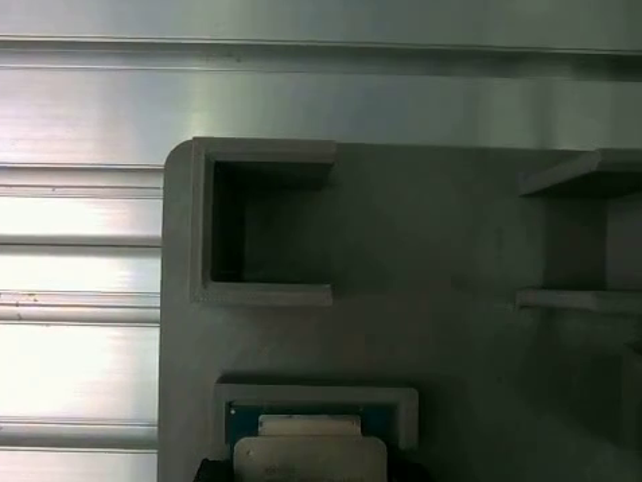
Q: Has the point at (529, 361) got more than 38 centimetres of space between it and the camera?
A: No
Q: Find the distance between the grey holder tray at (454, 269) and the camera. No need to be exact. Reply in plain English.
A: 16 centimetres or so.
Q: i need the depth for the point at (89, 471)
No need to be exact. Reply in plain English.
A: Around 16 centimetres.
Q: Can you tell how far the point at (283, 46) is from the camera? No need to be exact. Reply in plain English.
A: The depth is 17 centimetres.
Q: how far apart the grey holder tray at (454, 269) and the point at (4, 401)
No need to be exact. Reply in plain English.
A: 15 centimetres or so.
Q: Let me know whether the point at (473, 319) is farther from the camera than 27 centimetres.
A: No
